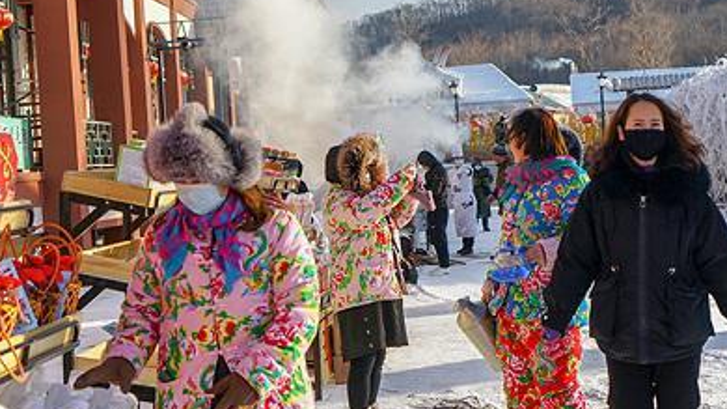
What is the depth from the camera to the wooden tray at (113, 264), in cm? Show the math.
Edges: (81, 261), (134, 261)
True size parallel to the image plane ≈ 24.1 cm
Apparent size = 134 − 81 = 53 px
Focal length ≈ 1090 px
Distance = focal length × true size / apparent size = 1090 × 24.1 / 53 = 495.6 cm
